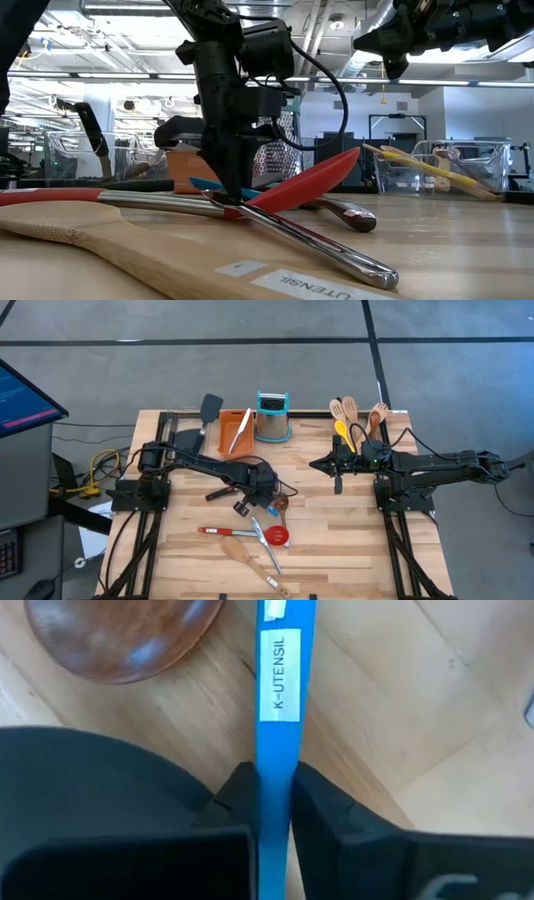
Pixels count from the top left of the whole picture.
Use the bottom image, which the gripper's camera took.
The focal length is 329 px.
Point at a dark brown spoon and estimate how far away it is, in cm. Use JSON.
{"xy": [130, 605], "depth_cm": 8.8}
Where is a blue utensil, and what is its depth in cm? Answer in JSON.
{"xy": [279, 687], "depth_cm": 9.4}
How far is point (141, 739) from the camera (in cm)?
11.9
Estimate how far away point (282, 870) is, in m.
0.10
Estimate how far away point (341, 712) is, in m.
0.11
